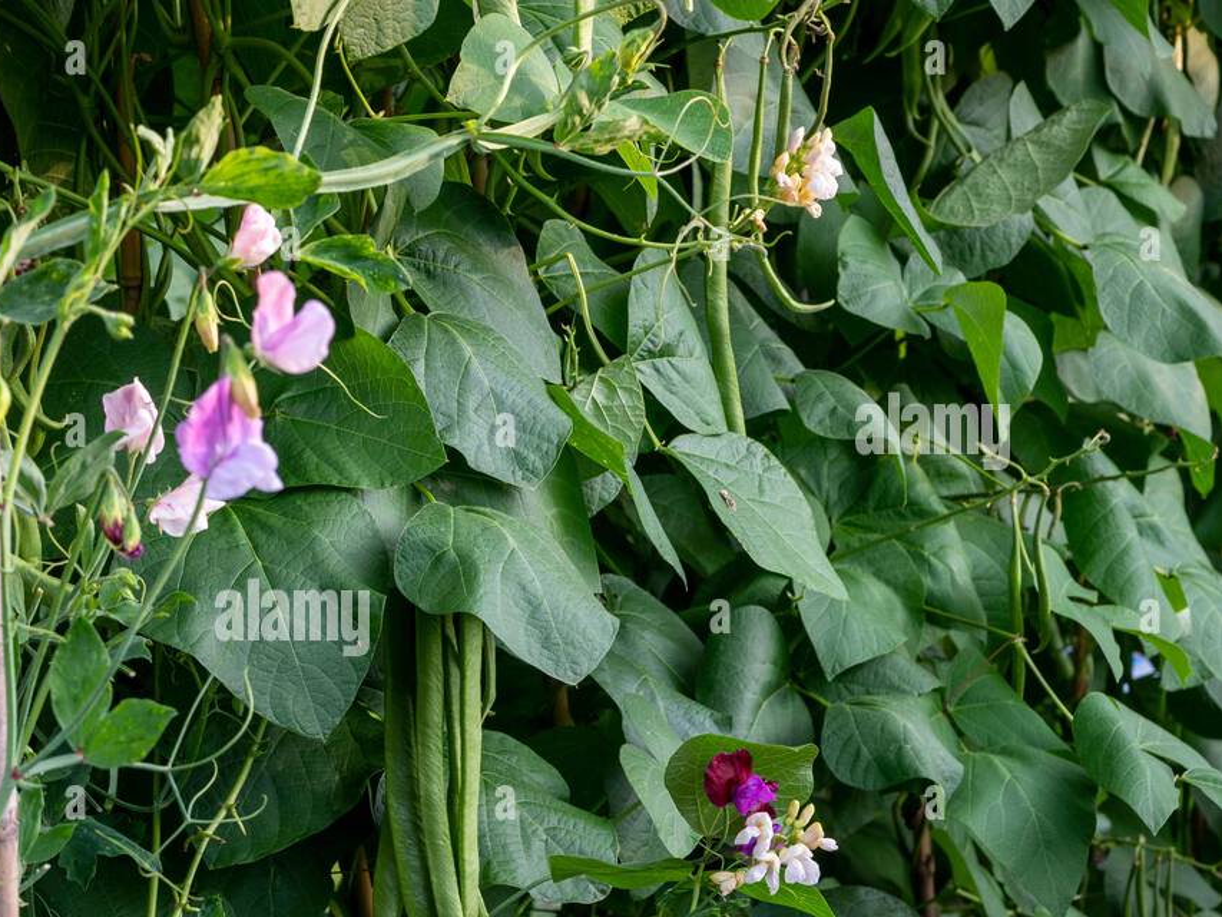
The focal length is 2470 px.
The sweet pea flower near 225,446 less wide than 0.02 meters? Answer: nope
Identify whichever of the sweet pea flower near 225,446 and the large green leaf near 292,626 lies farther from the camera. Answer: Of the sweet pea flower near 225,446 and the large green leaf near 292,626, the camera is farther from the large green leaf.
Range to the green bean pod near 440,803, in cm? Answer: The green bean pod near 440,803 has a depth from the camera of 124.3 centimeters.
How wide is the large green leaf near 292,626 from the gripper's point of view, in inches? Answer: To fit around the large green leaf near 292,626, the fingers should spread 4.4 inches.
